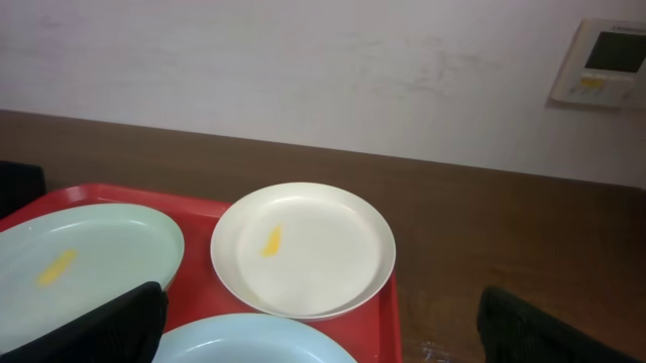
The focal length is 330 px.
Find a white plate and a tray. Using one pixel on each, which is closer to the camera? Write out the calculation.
White plate: at (306, 278), depth: about 32.3 cm
Tray: at (364, 329), depth: about 28.3 cm
Compare the depths: 28.3 < 32.3
Answer: tray
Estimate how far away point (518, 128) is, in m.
0.579
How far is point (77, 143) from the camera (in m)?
0.551
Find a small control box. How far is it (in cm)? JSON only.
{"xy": [602, 76], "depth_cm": 51.6}
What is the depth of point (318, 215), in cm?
39.8
